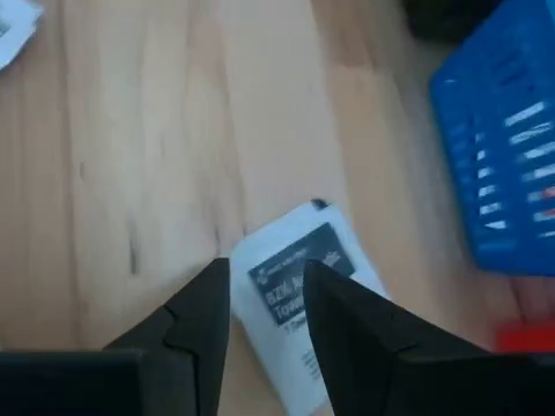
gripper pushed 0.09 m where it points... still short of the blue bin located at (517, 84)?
no
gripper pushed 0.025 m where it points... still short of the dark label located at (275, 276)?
no
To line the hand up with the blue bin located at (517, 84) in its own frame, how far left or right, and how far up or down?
0.087 m to the right, 0.051 m up
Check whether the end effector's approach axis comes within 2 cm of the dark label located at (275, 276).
yes
